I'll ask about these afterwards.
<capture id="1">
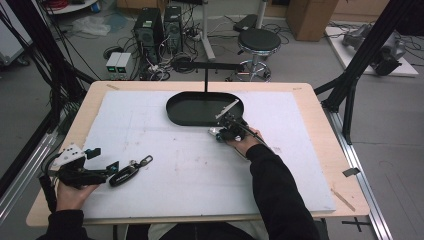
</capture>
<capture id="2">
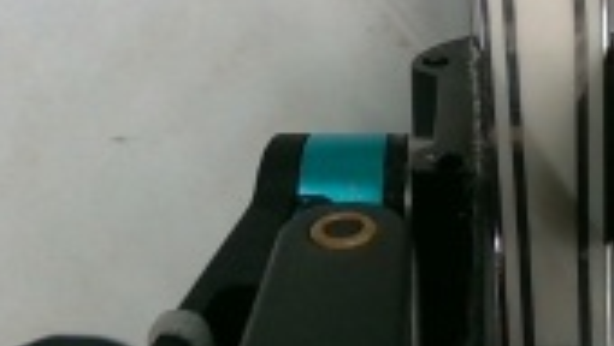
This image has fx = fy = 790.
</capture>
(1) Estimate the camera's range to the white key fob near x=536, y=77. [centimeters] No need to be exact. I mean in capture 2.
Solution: 8 cm
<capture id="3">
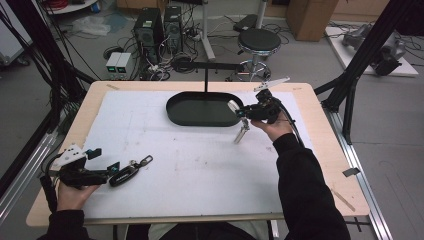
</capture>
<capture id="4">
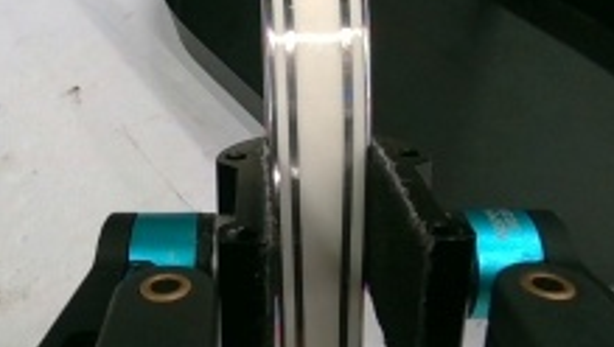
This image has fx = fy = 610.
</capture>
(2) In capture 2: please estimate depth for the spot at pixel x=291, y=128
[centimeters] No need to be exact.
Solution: 12 cm
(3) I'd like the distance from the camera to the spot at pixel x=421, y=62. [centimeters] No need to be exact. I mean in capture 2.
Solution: 9 cm
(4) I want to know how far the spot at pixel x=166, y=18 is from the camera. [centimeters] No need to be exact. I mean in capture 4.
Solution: 34 cm
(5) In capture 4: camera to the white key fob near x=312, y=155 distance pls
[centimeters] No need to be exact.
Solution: 9 cm
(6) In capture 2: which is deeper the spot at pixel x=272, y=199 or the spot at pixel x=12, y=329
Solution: The spot at pixel x=12, y=329
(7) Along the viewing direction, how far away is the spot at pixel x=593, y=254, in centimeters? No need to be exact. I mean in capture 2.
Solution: 8 cm
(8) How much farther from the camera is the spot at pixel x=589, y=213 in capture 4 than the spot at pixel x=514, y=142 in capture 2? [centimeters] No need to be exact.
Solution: 16 cm
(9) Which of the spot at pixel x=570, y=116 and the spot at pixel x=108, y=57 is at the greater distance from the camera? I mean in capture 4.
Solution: The spot at pixel x=108, y=57
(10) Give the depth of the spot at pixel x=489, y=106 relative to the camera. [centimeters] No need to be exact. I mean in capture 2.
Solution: 8 cm
